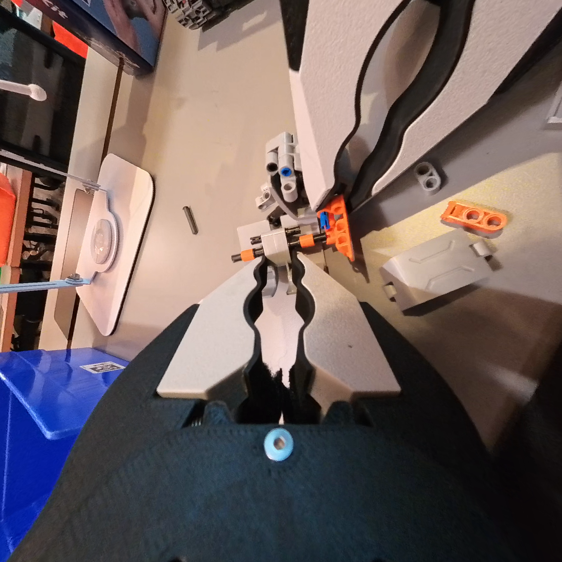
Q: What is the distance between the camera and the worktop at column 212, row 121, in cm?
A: 22.1cm
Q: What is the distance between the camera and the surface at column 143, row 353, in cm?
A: 7.3cm
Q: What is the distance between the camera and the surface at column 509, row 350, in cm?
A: 10.2cm
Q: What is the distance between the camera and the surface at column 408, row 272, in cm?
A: 10.8cm
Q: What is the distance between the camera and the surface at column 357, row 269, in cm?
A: 14.1cm
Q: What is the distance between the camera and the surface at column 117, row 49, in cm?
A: 26.1cm
